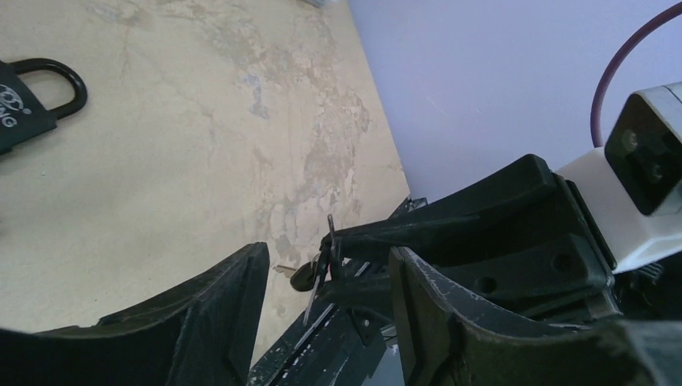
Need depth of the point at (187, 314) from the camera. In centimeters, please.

7.5 centimeters

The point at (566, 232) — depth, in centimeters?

15.7 centimeters

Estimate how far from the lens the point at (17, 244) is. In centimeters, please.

22.3 centimeters

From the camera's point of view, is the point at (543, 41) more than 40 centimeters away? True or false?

true

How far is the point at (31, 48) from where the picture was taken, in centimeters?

24.7 centimeters

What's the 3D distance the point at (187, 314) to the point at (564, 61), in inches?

27.4 inches

